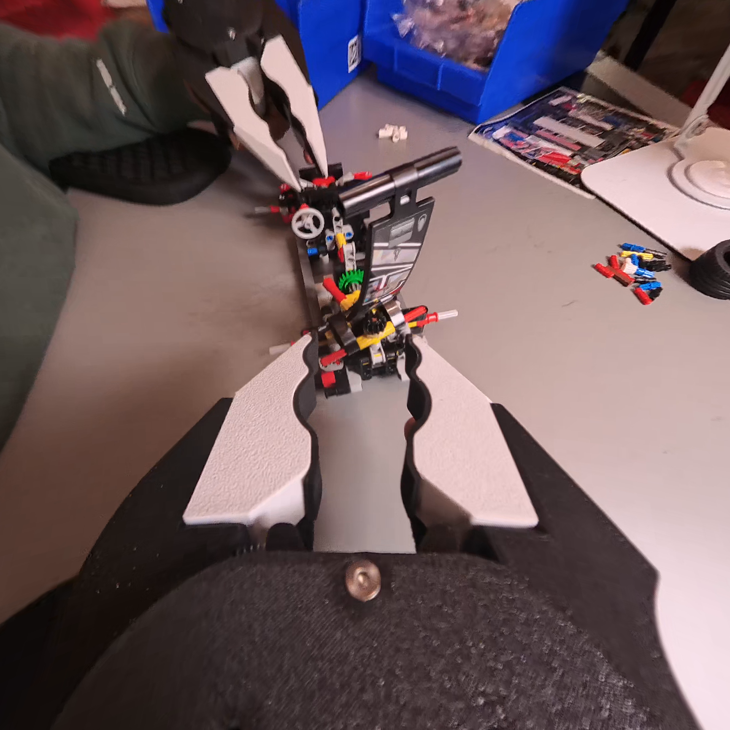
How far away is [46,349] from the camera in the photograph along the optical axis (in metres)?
0.231

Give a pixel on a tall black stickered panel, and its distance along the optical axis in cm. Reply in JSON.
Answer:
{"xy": [399, 245], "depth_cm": 11.0}

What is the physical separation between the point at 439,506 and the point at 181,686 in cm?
5.1

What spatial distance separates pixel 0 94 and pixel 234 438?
0.456m

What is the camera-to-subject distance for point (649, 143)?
0.354 meters

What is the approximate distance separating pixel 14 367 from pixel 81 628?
0.246m

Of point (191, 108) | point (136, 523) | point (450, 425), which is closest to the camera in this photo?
point (136, 523)

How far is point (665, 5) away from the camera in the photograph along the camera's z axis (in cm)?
146.6

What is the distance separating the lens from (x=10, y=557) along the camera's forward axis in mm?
166

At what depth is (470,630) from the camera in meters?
0.044

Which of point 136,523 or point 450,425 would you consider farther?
point 450,425

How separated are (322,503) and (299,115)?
0.287 metres

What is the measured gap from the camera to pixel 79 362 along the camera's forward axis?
0.225 meters

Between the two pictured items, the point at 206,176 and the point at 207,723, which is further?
the point at 206,176

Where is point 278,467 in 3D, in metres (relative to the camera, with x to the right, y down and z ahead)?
(-0.020, 0.024, 0.072)

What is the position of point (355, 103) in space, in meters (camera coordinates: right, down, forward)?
(-0.013, -0.356, 0.417)

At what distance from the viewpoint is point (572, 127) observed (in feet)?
1.229

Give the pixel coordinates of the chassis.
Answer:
(363, 355)

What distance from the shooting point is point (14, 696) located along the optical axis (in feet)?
0.411

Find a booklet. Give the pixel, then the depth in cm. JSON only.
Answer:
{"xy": [568, 130], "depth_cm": 37.0}
